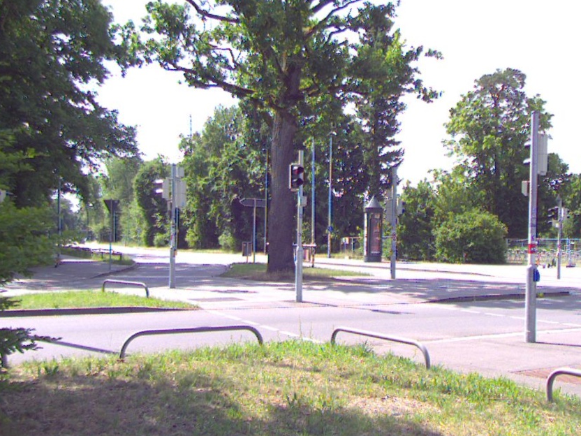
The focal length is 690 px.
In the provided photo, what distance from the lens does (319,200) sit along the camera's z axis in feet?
250

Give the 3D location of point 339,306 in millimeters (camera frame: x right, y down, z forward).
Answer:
(1043, 1809, 14521)

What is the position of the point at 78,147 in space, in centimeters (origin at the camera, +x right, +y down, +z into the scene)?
(-1055, -336, 3447)

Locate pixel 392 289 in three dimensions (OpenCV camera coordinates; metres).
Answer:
(2.77, 1.88, 18.64)

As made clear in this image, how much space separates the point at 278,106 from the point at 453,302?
1076 cm

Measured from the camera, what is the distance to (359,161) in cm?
7523

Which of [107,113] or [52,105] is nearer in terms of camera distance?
[52,105]

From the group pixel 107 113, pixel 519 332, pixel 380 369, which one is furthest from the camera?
pixel 107 113

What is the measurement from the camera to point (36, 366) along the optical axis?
6.76m

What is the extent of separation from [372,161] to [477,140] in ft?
50.3

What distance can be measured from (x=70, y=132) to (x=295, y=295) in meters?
17.5

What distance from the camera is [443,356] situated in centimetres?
893

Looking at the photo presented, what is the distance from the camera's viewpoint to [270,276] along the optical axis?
2329 cm

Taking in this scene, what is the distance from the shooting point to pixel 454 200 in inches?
2311

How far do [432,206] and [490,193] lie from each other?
25.2 m

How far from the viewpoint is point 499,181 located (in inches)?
3117

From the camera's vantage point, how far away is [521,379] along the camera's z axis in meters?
7.06

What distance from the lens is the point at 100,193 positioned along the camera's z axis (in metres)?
33.1

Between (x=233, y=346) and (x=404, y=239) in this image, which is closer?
(x=233, y=346)

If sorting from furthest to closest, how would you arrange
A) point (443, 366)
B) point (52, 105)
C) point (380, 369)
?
point (52, 105) > point (443, 366) > point (380, 369)

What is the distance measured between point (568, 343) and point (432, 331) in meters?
2.26

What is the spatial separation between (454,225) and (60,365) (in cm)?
5125

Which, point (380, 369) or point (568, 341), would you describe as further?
point (568, 341)
